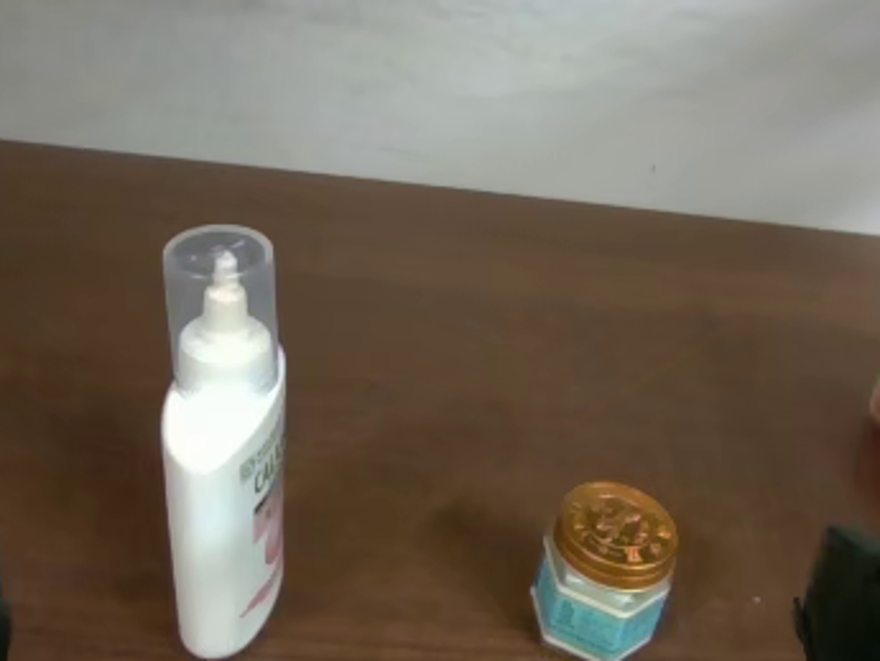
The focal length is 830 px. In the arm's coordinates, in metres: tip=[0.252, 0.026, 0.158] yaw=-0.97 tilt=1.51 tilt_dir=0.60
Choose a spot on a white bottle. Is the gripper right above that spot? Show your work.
White bottle: pixel (225, 396)
Spot straight below the gripper: below the picture
Gap right in the picture ~ -0.044 m
Gap up in the picture ~ 0.114 m
Picture right, in the arm's axes = (cos(yaw), sin(yaw)) = (cos(-0.97), sin(-0.97)) = (0.565, -0.825)
Picture up, in the arm's axes = (-sin(yaw), cos(yaw)) = (0.825, 0.565)
Move = gap right * picture right + gap up * picture up = -0.044 * (0.565, -0.825) + 0.114 * (0.825, 0.565) = (0.069, 0.101) m
New position = tip + move = (0.252, 0.026) + (0.069, 0.101) = (0.321, 0.127) m
Length of the move = sqrt(0.069**2 + 0.101**2) = 0.122 m
Lined up (within 0.02 m)? 0.122 >= 0.02, so no
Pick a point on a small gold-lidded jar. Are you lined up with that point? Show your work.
Small gold-lidded jar: pixel (600, 588)
Spot straight below the gripper: below the picture
Gap right in the picture ~ 0.073 m
Gap up in the picture ~ 0.116 m
Picture right, in the arm's axes = (cos(yaw), sin(yaw)) = (cos(-0.97), sin(-0.97)) = (0.565, -0.825)
Picture up, in the arm's axes = (-sin(yaw), cos(yaw)) = (0.825, 0.565)
Move = gap right * picture right + gap up * picture up = 0.073 * (0.565, -0.825) + 0.116 * (0.825, 0.565) = (0.137, 0.005) m
New position = tip + move = (0.252, 0.026) + (0.137, 0.005) = (0.389, 0.031) m
Length of the move = sqrt(0.137**2 + 0.005**2) = 0.137 m
Lined up (within 0.02 m)? 0.137 >= 0.02, so no
